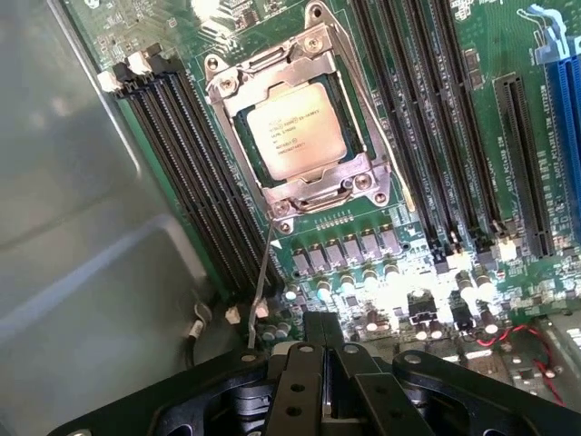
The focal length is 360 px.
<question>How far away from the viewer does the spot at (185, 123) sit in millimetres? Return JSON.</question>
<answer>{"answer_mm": 189}</answer>
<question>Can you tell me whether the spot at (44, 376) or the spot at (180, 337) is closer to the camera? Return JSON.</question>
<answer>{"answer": "spot at (44, 376)"}</answer>
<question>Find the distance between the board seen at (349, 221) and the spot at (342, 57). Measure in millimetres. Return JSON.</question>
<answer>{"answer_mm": 83}</answer>
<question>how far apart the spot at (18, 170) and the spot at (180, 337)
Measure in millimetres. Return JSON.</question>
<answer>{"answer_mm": 116}</answer>
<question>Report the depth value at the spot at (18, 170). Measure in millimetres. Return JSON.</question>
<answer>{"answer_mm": 139}</answer>
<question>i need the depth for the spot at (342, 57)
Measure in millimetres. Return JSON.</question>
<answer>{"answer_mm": 157}</answer>
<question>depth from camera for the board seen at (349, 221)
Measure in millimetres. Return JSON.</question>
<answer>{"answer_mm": 197}</answer>
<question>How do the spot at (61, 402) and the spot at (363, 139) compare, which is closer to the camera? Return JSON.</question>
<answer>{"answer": "spot at (61, 402)"}</answer>
